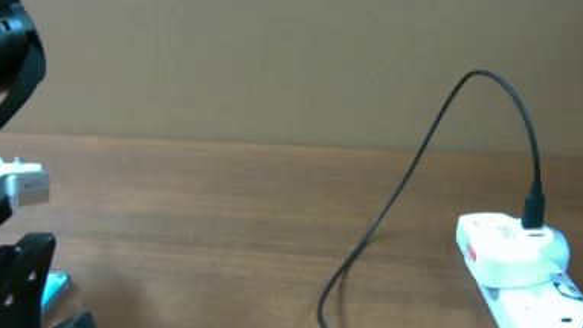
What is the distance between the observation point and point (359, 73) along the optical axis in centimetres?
61.1

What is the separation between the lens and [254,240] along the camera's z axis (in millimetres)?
464

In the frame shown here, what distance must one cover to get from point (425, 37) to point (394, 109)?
0.318 feet

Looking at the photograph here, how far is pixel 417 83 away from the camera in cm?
60.2

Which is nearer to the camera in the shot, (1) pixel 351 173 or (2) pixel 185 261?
(2) pixel 185 261

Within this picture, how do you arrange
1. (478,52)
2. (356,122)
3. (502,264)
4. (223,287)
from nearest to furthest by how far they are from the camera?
1. (502,264)
2. (223,287)
3. (478,52)
4. (356,122)

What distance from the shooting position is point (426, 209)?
1.640 ft

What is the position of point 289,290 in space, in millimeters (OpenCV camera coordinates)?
(-1, 101, 398)

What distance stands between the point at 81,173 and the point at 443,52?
45.3 centimetres

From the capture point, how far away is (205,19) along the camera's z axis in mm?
617

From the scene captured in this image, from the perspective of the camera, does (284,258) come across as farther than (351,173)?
No

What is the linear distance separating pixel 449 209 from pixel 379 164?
4.94 inches

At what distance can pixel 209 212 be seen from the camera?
1.684 feet

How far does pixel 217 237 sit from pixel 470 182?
289mm

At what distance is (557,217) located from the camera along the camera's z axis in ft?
1.566

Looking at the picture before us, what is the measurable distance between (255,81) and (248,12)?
8.6cm

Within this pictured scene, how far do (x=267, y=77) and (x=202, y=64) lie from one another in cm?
8.6

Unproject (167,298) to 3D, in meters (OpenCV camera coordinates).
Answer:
(-0.096, 0.105, 0.396)

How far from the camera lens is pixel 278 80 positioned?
0.634 metres

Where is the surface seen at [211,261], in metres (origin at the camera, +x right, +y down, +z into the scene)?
(-0.068, 0.084, 0.437)

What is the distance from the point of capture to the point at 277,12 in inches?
23.49

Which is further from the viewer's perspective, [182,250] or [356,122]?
[356,122]

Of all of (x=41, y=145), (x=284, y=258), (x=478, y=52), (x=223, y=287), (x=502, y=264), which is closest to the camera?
(x=502, y=264)
